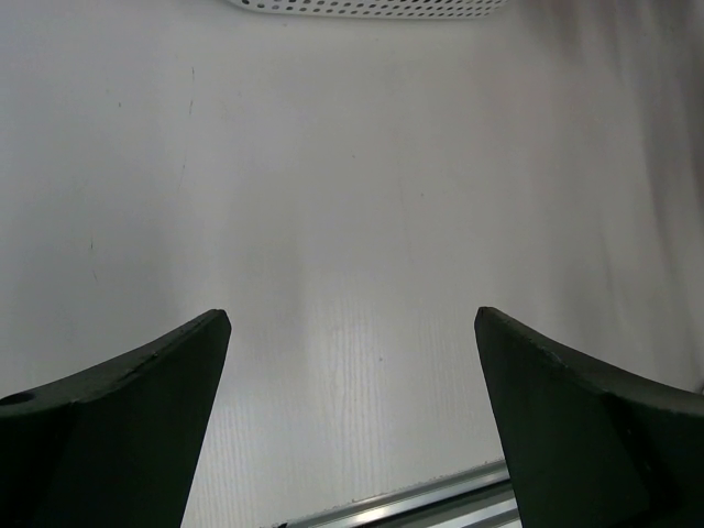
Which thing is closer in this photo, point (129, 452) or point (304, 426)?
point (129, 452)

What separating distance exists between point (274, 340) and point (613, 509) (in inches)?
9.79

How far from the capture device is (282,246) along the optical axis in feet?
1.02

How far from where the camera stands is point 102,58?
0.28 m

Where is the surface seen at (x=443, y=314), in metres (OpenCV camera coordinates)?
(0.075, 0.043, 0.355)

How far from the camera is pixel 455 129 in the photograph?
0.38 meters

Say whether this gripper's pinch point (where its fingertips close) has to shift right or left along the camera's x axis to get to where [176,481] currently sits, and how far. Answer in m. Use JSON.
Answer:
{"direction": "left", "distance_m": 0.043}

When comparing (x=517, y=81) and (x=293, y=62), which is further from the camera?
(x=517, y=81)

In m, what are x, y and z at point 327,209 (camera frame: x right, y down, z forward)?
(-0.020, -0.041, 0.327)

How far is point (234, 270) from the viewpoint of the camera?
0.969 feet

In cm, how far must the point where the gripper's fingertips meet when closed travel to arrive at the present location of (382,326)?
18.7

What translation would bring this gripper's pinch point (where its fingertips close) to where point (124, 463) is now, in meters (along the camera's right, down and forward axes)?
(-0.043, 0.022, -0.066)

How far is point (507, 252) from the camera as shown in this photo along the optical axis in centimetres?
38.9

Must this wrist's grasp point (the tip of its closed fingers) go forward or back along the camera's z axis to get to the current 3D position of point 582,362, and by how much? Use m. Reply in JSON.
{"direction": "back", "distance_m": 0.055}

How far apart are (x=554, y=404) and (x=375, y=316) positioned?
24.2 centimetres

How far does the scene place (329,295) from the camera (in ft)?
1.05

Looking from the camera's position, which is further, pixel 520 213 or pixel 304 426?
pixel 520 213

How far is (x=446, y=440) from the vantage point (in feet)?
1.12

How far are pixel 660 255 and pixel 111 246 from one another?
54.0 cm

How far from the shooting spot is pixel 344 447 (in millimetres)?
310

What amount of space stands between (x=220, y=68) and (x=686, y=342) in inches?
21.70

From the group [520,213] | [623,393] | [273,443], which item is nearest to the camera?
[623,393]

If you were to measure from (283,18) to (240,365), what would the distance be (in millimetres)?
265

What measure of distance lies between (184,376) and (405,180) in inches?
10.93

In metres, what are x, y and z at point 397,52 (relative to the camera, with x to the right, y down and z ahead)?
(0.038, -0.182, 0.369)

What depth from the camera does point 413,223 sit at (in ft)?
1.16

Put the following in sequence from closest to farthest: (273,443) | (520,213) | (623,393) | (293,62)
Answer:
(623,393) → (273,443) → (293,62) → (520,213)
